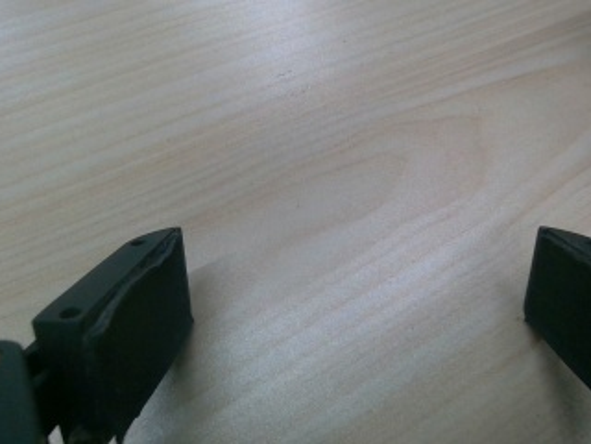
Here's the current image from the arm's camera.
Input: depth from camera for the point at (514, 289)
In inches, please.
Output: roughly 4.0 in
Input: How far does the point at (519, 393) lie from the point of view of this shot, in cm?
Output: roughly 9.1 cm
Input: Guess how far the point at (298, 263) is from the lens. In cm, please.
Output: roughly 11.1 cm
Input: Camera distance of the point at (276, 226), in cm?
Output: roughly 11.6 cm
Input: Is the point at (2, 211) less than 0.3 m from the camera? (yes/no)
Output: yes
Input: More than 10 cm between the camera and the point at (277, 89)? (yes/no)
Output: yes
